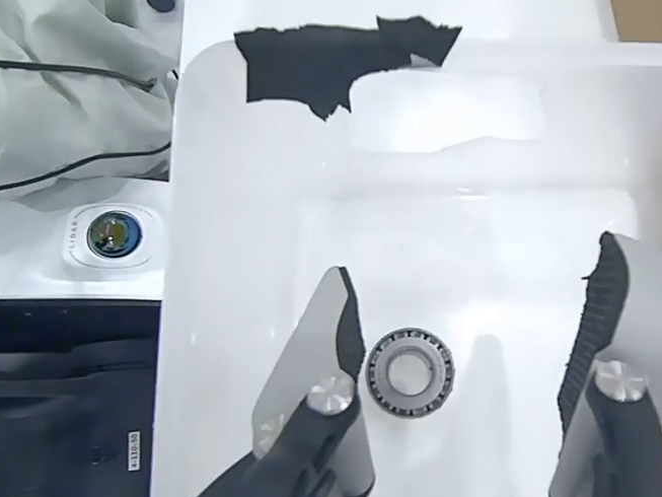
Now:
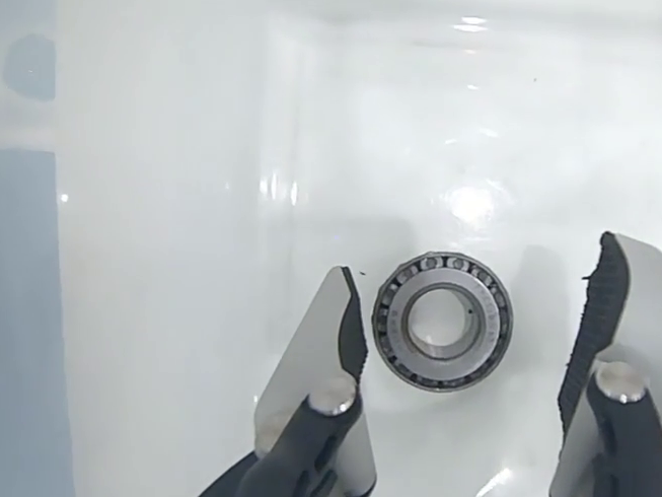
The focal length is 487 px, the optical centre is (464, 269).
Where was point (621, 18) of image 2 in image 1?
[510, 183]
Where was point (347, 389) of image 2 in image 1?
[345, 390]
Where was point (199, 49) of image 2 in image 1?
[262, 222]
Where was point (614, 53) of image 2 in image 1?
[508, 203]
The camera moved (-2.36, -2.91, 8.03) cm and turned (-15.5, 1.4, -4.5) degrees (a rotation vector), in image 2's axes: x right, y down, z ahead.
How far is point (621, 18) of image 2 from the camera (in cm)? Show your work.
Match in image 1: (510, 183)
Lens distortion: small
Without the rotation = (510, 183) rotated by (15.5, -1.4, 4.5) degrees = (514, 41)
Parallax in x = 514 - 621 = -107 px
Pixels from centre = 514 - 464 = 50 px
Depth = (focal length × move right - pixels from centre × move ahead) / parallax = (487 × (-2.36) - 50 × 8.03) / (-107) = (-1149.32 - 401.5) / (-107) = -1550.82 / (-107) = 14.5 cm
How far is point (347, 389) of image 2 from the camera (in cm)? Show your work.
Match in image 1: (345, 390)
Lens distortion: small
Without the rotation = (345, 390) rotated by (15.5, -1.4, 4.5) degrees = (332, 246)
Parallax in y = 246 - 389 = -143 px
Pixels from centre = 246 - 269 = -23 px
Depth = (focal length × move down - pixels from centre × move ahead) / parallax = (487 × (-2.91) - (-23) × 8.03) / (-143) = (-1417.17 - (-184.69)) / (-143) = -1232.48 / (-143) = 8.6 cm
